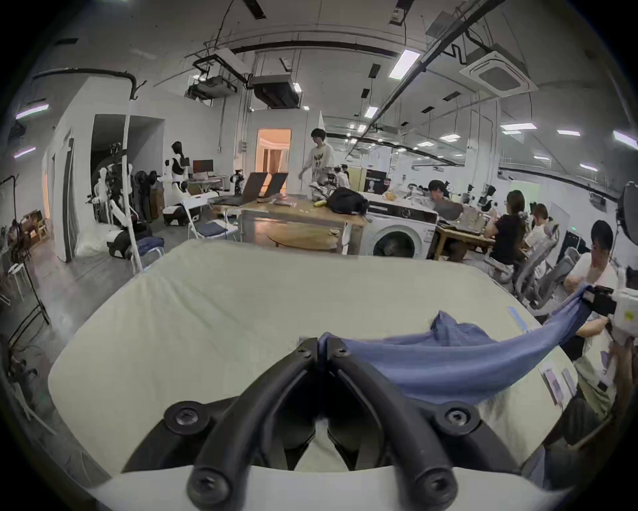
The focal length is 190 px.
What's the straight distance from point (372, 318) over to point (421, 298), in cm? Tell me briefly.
Looks like 28 cm.
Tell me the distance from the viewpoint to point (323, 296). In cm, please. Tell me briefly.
Estimated at 65 cm.
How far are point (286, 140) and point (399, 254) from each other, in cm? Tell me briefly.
Estimated: 569 cm.
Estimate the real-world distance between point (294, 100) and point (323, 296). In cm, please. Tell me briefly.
I'd say 605 cm.
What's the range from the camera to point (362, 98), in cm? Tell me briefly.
Roughly 589 cm from the viewpoint.
